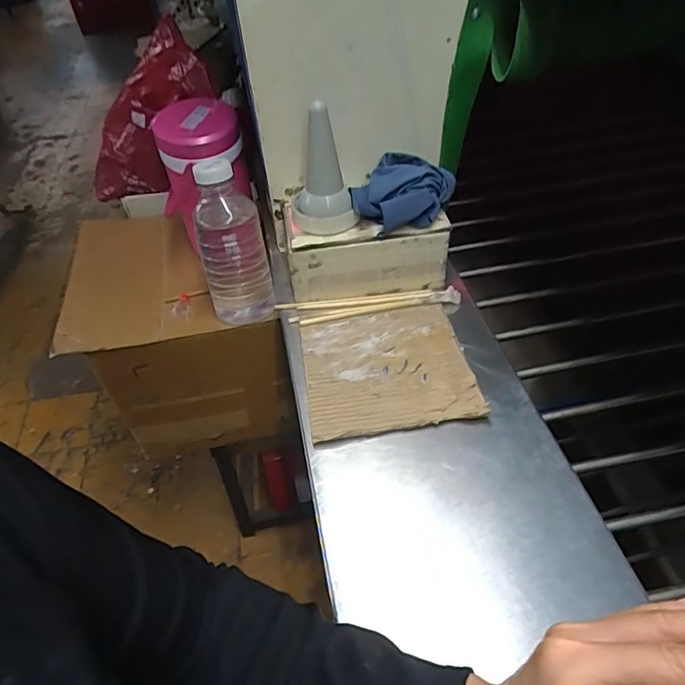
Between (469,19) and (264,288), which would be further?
(264,288)

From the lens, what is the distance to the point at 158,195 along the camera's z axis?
94.6 cm

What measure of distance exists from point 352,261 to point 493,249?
0.927ft

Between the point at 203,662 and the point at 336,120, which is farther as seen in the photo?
the point at 336,120

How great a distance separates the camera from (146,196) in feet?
3.14

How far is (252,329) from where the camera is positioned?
0.76 meters

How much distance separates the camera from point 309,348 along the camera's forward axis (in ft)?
1.93

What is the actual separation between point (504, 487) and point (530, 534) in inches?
1.79

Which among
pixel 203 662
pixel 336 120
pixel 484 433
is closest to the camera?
pixel 203 662

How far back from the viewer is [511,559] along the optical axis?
41.8 cm

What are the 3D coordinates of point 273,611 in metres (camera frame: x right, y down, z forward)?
(-0.043, 0.167, 0.320)

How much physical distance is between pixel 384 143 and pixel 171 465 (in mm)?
1090

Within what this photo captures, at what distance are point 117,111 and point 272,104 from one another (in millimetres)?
430

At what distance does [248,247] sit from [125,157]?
0.43 m

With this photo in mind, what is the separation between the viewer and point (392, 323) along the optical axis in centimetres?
61.6

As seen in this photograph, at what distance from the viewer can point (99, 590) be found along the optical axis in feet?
0.74

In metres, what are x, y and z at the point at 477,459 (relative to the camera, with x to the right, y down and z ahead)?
(0.127, 0.110, 0.484)

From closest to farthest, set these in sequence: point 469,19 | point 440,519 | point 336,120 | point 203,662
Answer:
point 203,662
point 440,519
point 469,19
point 336,120

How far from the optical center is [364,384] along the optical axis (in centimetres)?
54.7

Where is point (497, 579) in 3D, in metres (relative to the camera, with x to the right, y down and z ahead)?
(0.123, 0.188, 0.409)

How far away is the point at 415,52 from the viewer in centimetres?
60.8

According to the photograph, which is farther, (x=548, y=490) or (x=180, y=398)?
(x=180, y=398)

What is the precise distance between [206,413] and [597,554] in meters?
0.64
